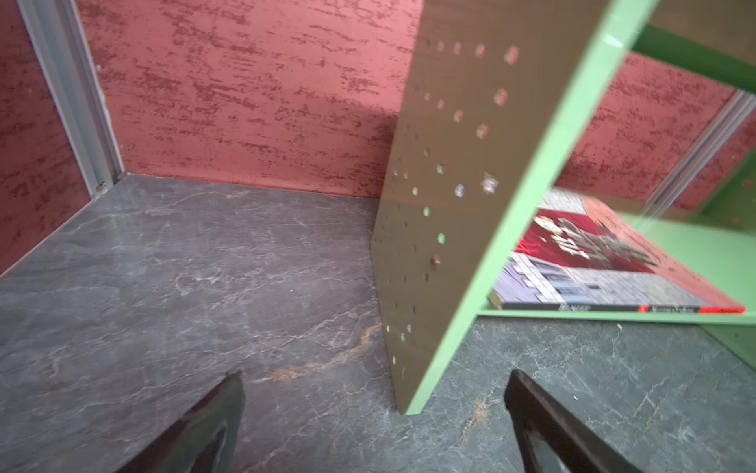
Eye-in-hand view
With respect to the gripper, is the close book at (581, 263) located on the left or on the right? Right.
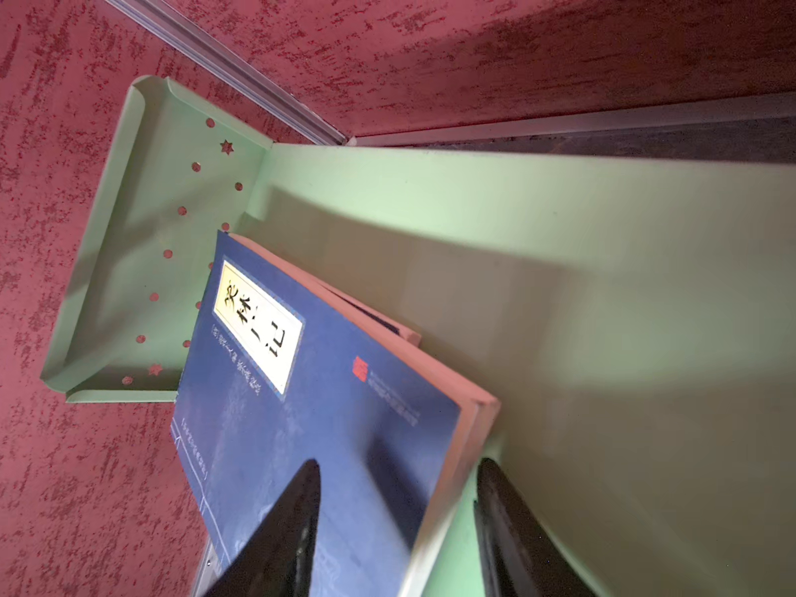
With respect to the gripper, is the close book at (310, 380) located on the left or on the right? Left.
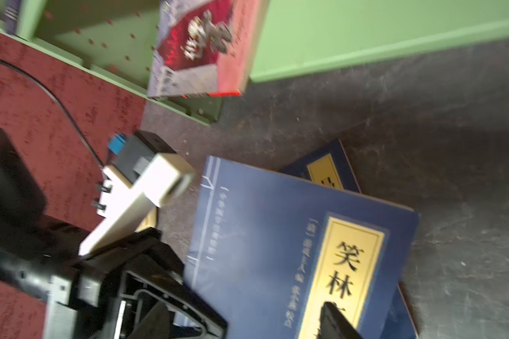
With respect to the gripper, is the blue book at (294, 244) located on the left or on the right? Right.
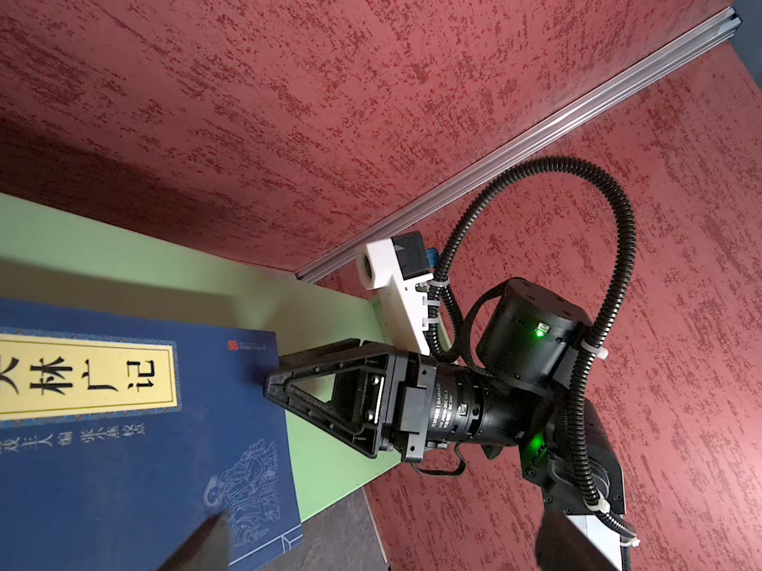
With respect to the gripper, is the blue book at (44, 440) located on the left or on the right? Left.
